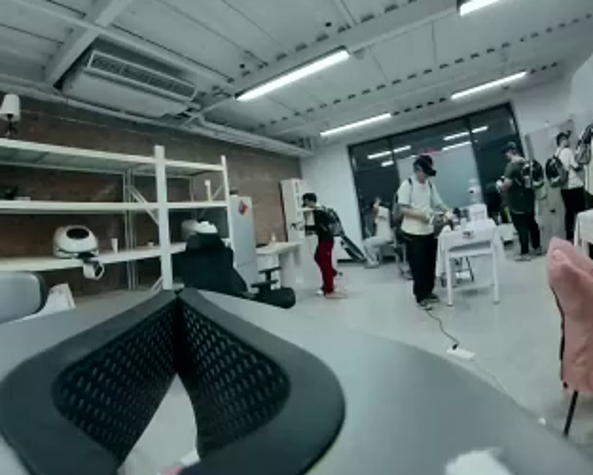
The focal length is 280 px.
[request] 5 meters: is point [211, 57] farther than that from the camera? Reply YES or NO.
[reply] NO.
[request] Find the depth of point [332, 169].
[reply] 6.16 meters.
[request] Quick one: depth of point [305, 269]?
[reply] 5.24 meters.
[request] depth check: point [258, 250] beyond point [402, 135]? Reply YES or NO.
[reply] NO.
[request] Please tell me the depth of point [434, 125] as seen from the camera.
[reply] 5.40 meters.
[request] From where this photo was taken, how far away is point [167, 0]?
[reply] 1.43 meters.
